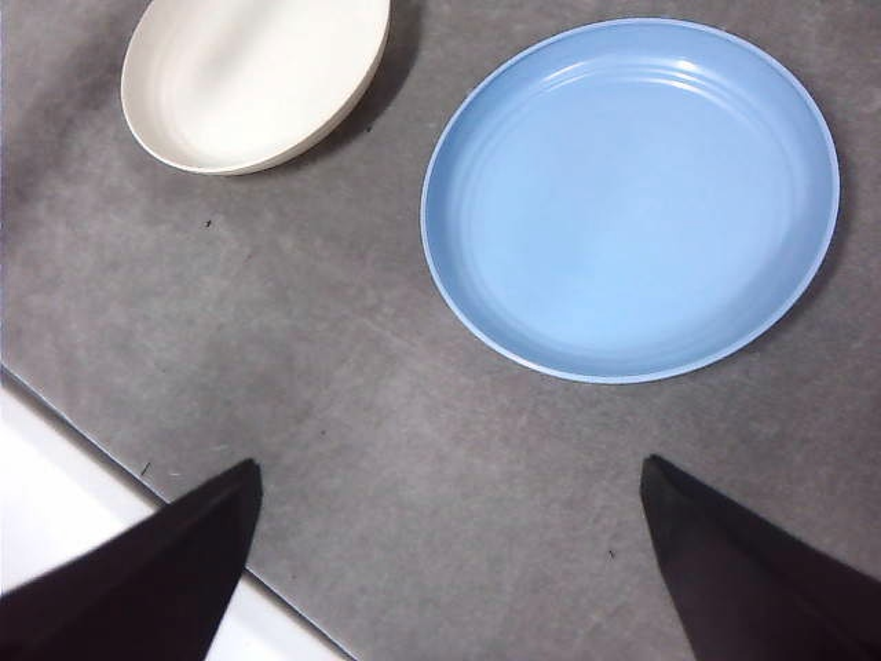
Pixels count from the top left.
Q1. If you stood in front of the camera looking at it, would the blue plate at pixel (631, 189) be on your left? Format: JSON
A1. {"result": "yes"}

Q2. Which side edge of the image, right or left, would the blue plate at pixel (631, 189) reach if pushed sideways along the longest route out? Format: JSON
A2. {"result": "left"}

